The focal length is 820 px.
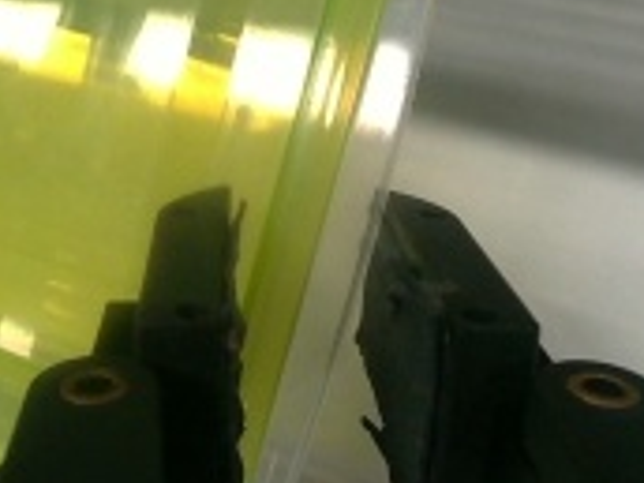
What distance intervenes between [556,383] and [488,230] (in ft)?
0.317

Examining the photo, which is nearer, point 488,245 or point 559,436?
point 559,436

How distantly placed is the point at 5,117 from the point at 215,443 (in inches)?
3.92

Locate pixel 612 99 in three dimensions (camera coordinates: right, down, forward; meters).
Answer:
(0.062, -0.031, 0.184)

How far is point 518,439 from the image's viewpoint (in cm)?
7.7

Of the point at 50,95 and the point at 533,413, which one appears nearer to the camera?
the point at 533,413

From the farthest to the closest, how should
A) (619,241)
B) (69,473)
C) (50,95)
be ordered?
(619,241), (50,95), (69,473)

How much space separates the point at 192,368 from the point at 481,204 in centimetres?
11.0

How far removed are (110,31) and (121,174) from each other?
26 mm

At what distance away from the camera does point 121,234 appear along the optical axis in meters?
0.140

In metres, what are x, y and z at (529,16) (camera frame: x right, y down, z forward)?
(0.048, -0.053, 0.198)

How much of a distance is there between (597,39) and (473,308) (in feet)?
0.442

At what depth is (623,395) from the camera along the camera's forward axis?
7.4 centimetres

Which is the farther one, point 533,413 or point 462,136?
point 462,136

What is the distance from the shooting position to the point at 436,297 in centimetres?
8.1

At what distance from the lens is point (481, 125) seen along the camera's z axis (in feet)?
0.600

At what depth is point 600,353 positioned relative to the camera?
0.156 m

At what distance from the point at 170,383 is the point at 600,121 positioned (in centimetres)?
13.6

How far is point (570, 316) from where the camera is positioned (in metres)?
0.160

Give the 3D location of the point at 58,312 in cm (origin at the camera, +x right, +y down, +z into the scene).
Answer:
(-4.7, 1.3, 14.2)

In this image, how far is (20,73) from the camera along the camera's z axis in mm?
148

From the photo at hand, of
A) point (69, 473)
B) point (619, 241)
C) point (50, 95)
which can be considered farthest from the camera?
point (619, 241)

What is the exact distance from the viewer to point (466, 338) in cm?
7.6
